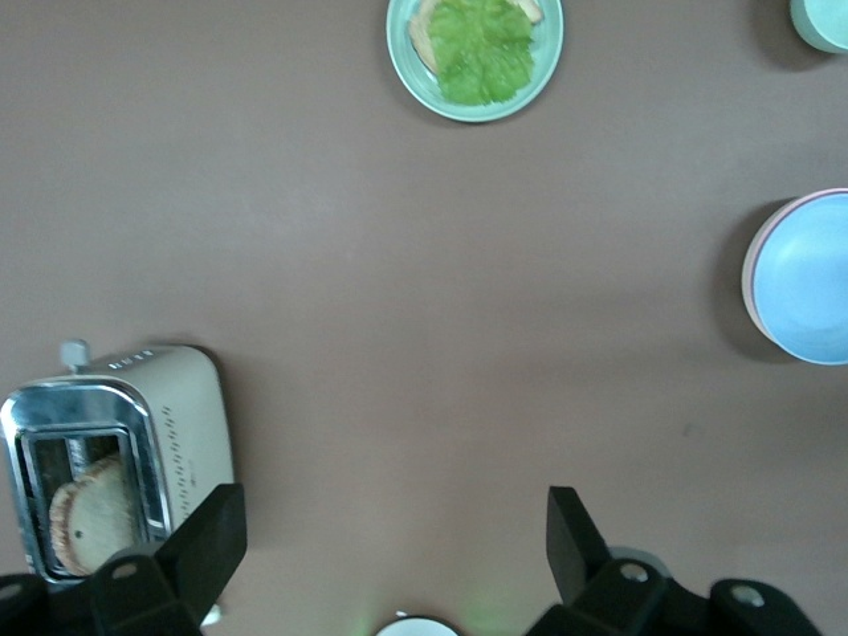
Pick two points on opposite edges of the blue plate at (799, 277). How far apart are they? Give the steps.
Actual size ≈ 18.4 cm
Edge pixels: (799, 200), (799, 357)
Size in the image = 357 - 200 = 157 px
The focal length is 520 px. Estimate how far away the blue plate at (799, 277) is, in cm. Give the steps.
Depth = focal length · actual size / size in the image = 520 · 18.4 / 157 = 60.9 cm
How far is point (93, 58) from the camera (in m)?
0.604
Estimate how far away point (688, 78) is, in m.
0.601
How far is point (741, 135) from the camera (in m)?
0.610
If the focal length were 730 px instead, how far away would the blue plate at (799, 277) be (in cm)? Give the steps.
Depth = focal length · actual size / size in the image = 730 · 18.4 / 157 = 85.6 cm
